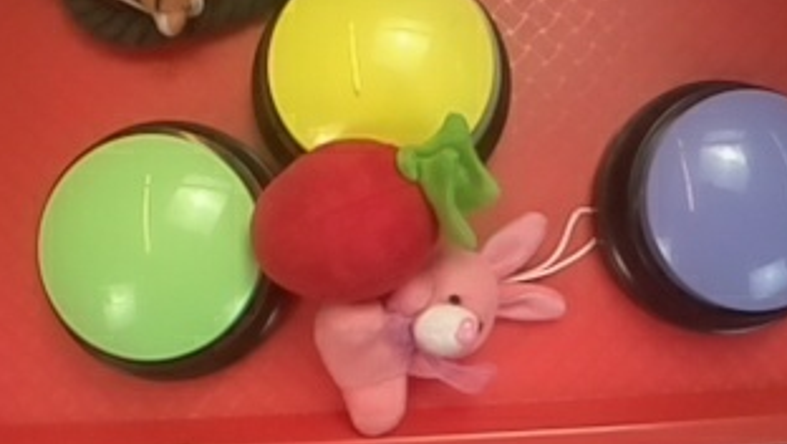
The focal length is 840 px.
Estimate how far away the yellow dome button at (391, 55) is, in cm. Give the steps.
Physical size ≈ 7.7 cm
Edges: (256, 60), (504, 51)
Apparent size = sqrt((504 - 256)^2 + (60 - 51)^2) = 248 px
Distance from the camera = focal length * physical size / apparent size = 840 * 7.7 / 248 = 26.1 cm
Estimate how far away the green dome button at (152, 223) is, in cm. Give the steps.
Physical size ≈ 7.9 cm
Edges: (140, 127), (173, 377)
Apparent size = sqrt((173 - 140)^2 + (377 - 127)^2) = 252 px
Distance from the camera = focal length * physical size / apparent size = 840 * 7.9 / 252 = 26.3 cm
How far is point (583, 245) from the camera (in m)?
0.294
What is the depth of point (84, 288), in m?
0.252
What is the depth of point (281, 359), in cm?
28.6
